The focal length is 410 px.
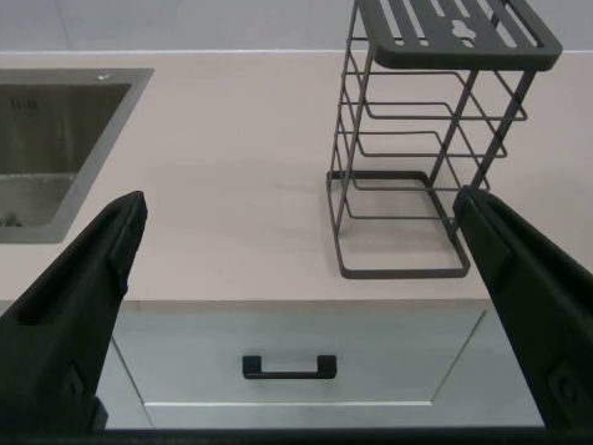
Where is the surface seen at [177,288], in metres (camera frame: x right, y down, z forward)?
(-0.105, 0.057, 0.351)

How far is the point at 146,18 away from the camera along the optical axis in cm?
73.5

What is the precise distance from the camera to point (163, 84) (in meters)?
0.67

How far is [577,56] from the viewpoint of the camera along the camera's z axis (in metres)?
0.83

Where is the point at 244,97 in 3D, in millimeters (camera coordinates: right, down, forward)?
(-83, -198, 643)

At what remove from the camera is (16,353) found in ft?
0.22

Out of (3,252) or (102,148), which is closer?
(3,252)

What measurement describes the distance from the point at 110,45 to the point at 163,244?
1.861 feet

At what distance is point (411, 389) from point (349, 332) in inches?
6.26

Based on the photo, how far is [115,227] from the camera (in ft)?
0.34

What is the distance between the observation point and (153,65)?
727 millimetres

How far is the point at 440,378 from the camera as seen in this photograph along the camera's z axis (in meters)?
0.48

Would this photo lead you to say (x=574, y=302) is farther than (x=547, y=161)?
No

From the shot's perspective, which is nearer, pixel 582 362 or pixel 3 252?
pixel 582 362

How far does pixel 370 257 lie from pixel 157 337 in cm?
21.9

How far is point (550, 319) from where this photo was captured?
8.7 cm

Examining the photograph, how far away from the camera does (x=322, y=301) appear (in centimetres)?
35.1

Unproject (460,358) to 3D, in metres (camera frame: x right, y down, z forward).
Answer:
(0.175, 0.146, 0.445)

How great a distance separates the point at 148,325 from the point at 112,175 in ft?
0.66

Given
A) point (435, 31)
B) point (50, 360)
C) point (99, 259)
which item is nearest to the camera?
point (50, 360)

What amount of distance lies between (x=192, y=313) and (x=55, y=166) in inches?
21.31

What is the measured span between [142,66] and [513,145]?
0.62 metres

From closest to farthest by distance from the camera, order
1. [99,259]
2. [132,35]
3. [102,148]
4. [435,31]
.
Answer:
[99,259] < [435,31] < [102,148] < [132,35]
